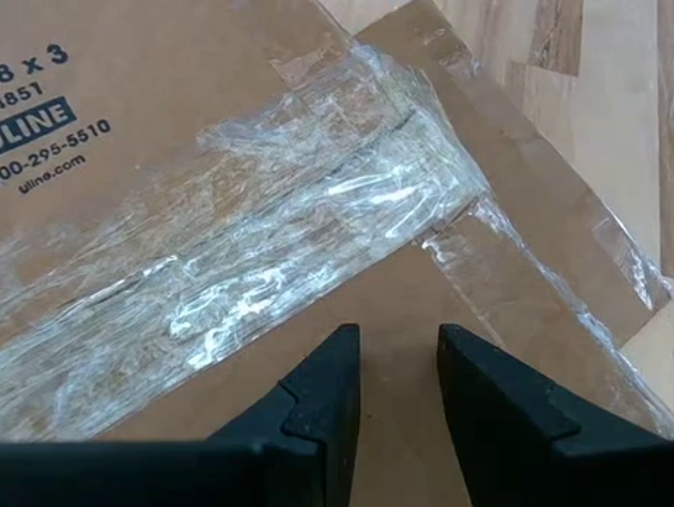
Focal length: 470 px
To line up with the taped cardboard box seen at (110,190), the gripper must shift left.
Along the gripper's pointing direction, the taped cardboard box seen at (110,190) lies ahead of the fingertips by 17 mm.
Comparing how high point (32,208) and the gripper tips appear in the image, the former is higher.
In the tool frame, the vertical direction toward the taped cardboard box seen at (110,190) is up.
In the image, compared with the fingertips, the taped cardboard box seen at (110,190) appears higher.
